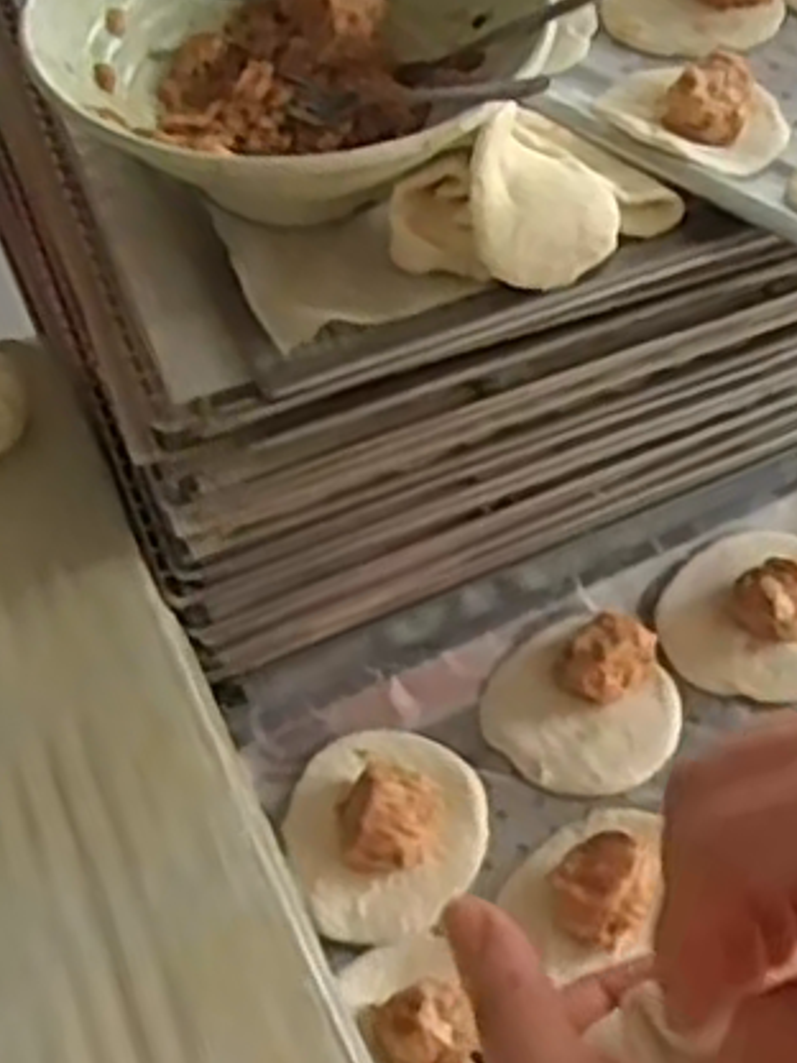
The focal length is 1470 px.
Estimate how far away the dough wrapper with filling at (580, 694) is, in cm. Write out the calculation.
Edge pixels: (477, 710), (683, 710)
Actual size: about 9.6 cm
Apparent size = 683 - 477 = 206 px
Distance from the camera = focal length * actual size / apparent size = 1470 * 9.6 / 206 = 68.5 cm
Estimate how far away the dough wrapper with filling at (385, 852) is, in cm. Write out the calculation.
Edge pixels: (385, 729), (385, 945)
Actual size: about 9.5 cm
Apparent size = 945 - 729 = 216 px
Distance from the camera = focal length * actual size / apparent size = 1470 * 9.5 / 216 = 64.7 cm
